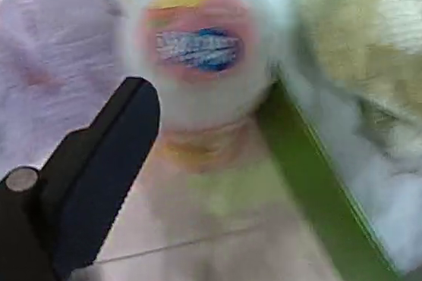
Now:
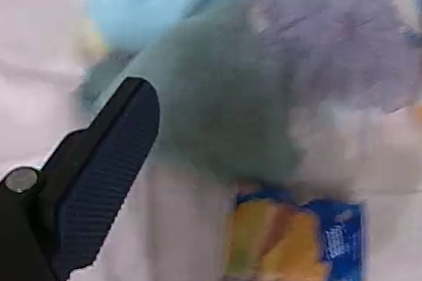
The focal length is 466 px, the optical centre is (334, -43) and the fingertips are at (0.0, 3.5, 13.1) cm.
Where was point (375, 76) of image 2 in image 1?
[77, 118]
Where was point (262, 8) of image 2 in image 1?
out of view
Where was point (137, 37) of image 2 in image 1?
out of view
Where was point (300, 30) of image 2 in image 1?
out of view
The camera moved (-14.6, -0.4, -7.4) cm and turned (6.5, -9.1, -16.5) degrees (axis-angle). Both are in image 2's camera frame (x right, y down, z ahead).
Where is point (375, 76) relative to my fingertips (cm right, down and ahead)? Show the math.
Match in image 1: (77, 118)
Lens distortion: too large to triangulate
Estimated depth ≈ 27.3 cm
Right of the camera ≈ 2.4 cm
Down from the camera ≈ 7.2 cm
Offset = (right, down, depth) − fingertips = (2.4, 7.2, 27.3) − (0.0, 3.5, 13.1) = (2.4, 3.7, 14.2) cm
Would the fingertips close on that exact spot? no
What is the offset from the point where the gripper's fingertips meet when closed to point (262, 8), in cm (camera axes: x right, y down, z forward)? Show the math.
Match in image 1: out of view, so can't triangulate
Estimated depth ≈ 27.2 cm
Right of the camera = (x − centre x) × depth / focal length = (262 − 334) × 27.2 / 466 = -4.2 cm
Down from the camera = (y − centre y) × depth / focal length = (8 − (-43)) × 27.2 / 466 = 3.0 cm
Offset = (right, down, depth) − fingertips = (-4.2, 3.0, 27.2) − (0.0, 3.5, 13.1) = (-4.2, -0.5, 14.1) cm
Would the fingertips close on that exact spot? no
